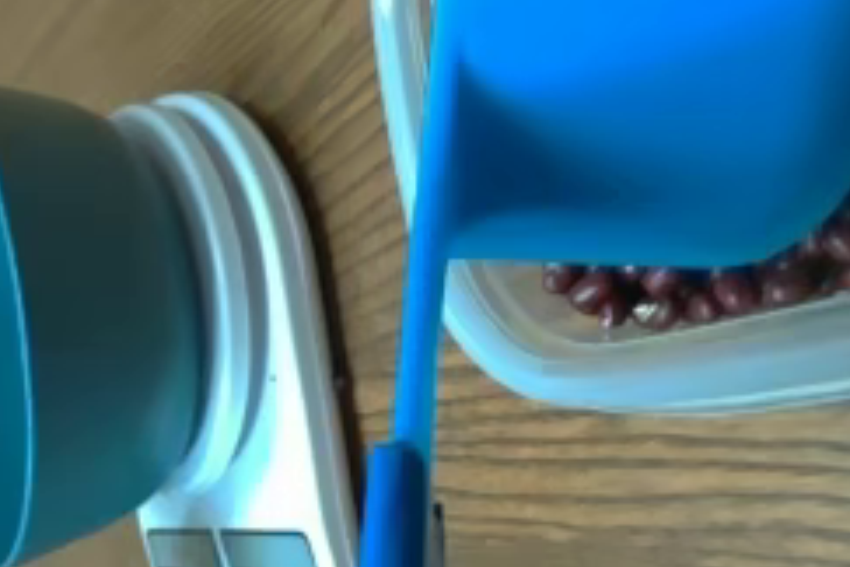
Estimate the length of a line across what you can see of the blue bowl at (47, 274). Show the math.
Physical size ≈ 13.7 cm
Edges: (21, 95), (79, 532)
Size in the image = sqrt((79 - 21)^2 + (532 - 95)^2) = 441 px
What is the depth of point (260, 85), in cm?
40.6
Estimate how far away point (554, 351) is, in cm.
19.4
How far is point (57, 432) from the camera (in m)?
0.324
